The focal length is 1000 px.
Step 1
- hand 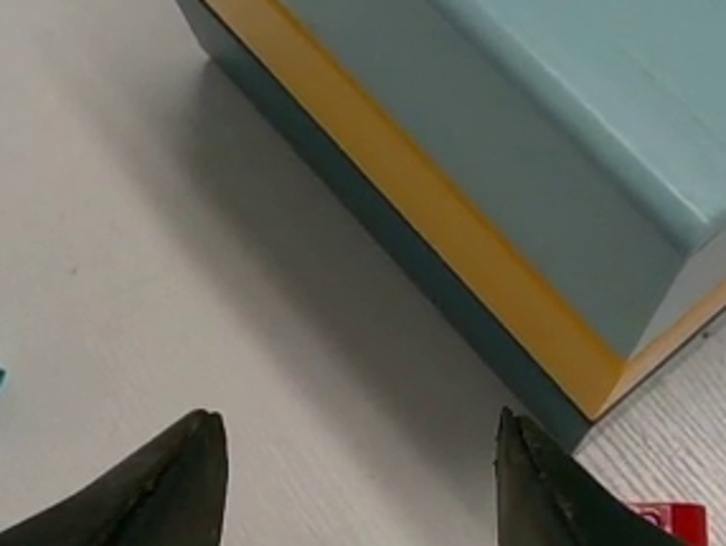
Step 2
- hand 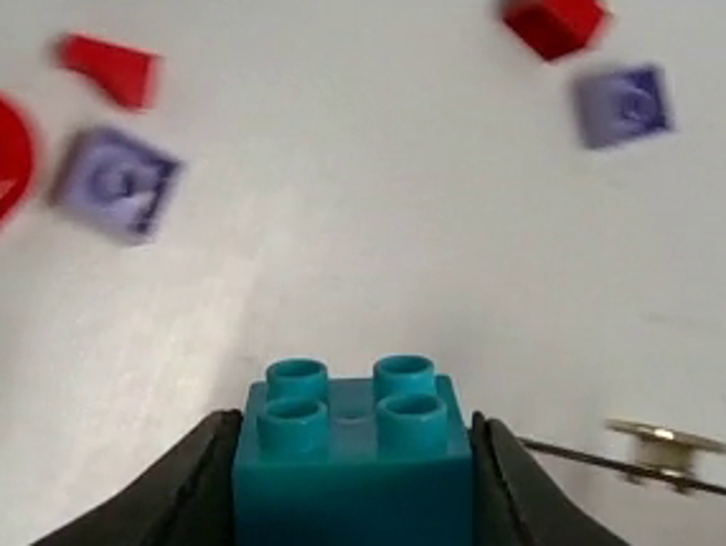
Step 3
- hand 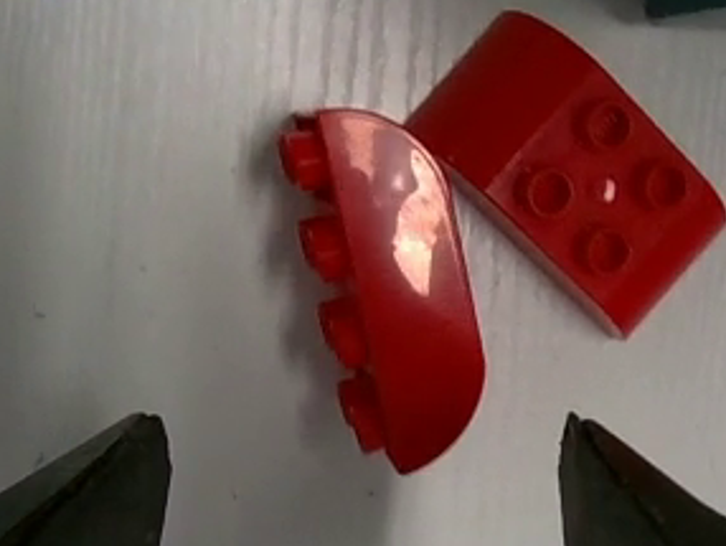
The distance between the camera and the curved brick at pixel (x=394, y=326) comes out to 16 centimetres.
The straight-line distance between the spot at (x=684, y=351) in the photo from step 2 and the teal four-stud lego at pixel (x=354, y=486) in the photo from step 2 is 37 centimetres.
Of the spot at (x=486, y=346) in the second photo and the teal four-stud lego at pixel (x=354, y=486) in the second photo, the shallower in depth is the teal four-stud lego at pixel (x=354, y=486) in the second photo.
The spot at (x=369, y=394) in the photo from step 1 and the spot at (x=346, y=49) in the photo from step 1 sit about 18 centimetres from each other.
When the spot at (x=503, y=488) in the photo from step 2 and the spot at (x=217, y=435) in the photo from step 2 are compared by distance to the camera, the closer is the spot at (x=503, y=488) in the photo from step 2.
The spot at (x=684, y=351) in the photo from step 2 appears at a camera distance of 47 centimetres.
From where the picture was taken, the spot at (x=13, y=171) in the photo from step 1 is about 43 centimetres away.
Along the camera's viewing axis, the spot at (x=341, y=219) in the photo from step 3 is 16 centimetres out.
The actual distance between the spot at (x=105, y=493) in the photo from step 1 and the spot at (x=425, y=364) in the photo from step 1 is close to 28 centimetres.
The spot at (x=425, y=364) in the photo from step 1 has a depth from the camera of 38 centimetres.
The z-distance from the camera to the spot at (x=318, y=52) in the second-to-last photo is 40 centimetres.
